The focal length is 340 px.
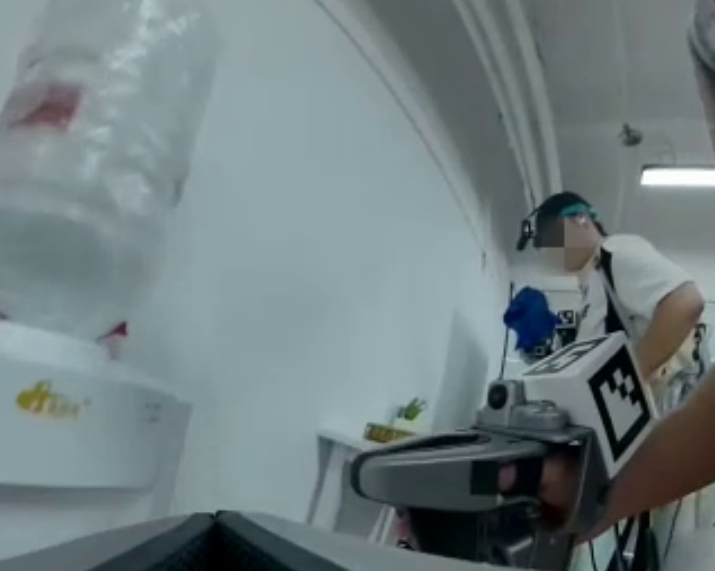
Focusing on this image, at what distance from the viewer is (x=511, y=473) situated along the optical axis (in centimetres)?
17.5

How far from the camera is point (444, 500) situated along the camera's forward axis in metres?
0.168

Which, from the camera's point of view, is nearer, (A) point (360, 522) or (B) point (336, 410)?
(B) point (336, 410)

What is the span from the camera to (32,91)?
22.2 cm

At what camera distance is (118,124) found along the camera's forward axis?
281 mm

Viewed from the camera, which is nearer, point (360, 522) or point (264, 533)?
point (264, 533)

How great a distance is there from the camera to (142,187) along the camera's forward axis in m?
0.316

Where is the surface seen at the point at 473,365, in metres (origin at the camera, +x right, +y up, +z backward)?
(0.923, -0.594, -2.748)

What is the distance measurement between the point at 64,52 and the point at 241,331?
62.4 cm

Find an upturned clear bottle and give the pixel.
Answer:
[82, 142]

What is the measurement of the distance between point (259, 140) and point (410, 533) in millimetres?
864

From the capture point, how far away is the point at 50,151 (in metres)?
0.225

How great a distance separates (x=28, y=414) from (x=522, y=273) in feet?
16.048

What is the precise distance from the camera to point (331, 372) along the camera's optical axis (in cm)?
105.8

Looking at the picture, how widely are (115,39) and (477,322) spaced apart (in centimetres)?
285.1

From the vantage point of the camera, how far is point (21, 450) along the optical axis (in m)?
0.154

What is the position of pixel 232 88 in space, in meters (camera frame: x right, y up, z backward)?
(-0.265, 0.492, -0.751)

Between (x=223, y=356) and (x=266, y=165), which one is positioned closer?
(x=223, y=356)
